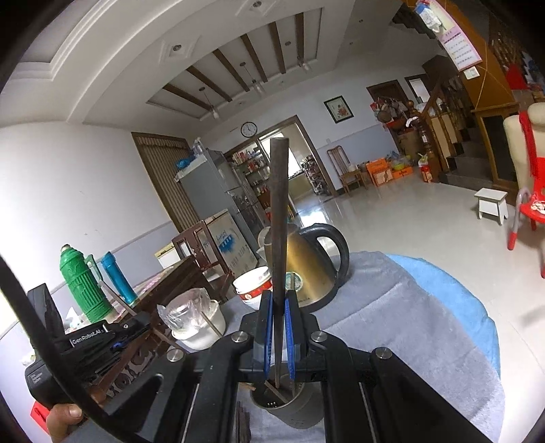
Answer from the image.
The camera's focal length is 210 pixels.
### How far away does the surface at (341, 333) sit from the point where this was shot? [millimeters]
375 mm.

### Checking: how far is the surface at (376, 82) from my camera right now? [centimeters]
337.2 cm.

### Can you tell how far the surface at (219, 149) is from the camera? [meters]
4.354 m.

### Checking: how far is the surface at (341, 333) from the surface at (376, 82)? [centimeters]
530.7 cm.

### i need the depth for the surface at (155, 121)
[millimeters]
2422 mm.

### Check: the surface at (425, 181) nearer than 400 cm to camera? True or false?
True.

